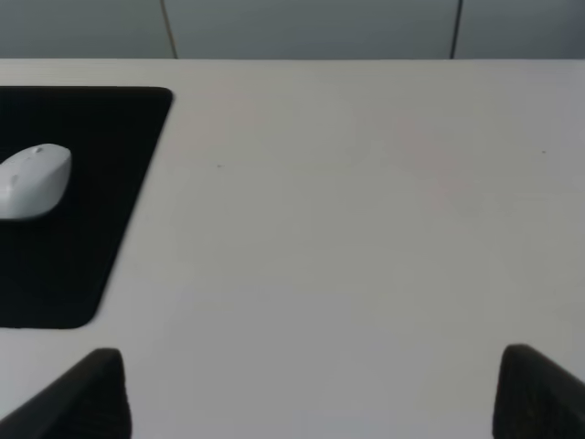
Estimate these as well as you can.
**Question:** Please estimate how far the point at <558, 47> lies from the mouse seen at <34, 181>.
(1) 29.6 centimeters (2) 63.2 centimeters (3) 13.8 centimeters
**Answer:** (2) 63.2 centimeters

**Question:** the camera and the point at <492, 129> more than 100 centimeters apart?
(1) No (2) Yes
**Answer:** (1) No

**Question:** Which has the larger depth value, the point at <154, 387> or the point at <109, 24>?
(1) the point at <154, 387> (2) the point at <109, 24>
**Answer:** (2) the point at <109, 24>

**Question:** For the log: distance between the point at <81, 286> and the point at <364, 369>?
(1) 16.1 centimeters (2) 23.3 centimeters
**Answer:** (2) 23.3 centimeters

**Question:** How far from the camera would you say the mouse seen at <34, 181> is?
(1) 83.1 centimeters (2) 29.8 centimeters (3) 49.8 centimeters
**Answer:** (3) 49.8 centimeters

